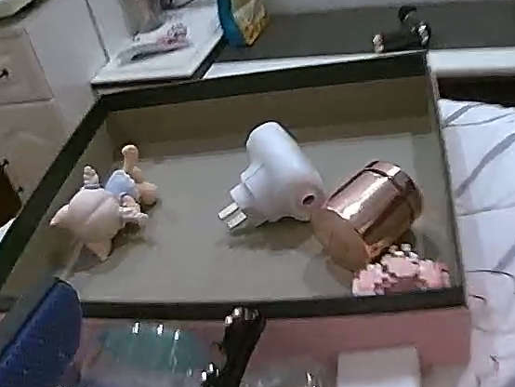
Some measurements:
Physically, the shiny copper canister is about 64 mm in length.
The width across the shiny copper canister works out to 44 mm.
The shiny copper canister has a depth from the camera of 322 mm.
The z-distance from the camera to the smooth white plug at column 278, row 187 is 352 mm.
